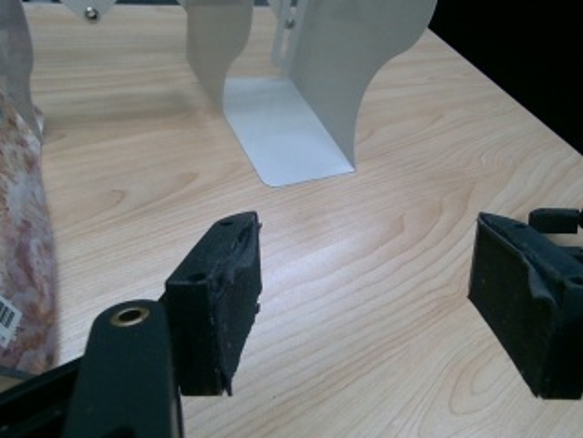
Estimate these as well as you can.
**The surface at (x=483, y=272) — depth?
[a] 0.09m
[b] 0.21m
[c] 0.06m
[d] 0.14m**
a

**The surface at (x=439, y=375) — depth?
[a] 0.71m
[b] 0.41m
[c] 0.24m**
c

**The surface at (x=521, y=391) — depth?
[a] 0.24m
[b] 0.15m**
a

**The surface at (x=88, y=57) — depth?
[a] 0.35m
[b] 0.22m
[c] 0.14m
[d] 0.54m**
a

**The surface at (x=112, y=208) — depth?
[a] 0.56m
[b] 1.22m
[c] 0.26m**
c

